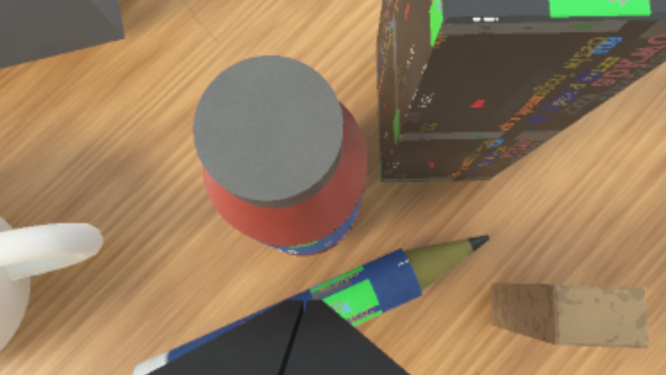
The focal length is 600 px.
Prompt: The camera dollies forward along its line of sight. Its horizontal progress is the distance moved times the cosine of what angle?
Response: 81°

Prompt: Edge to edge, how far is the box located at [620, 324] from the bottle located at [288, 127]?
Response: 56 mm

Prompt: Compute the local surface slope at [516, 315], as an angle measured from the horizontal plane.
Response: 90°

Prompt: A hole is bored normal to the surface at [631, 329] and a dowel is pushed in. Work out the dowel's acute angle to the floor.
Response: 90°

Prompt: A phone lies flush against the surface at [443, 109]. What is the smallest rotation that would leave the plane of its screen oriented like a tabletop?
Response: 90°

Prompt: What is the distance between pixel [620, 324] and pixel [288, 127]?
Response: 103 mm

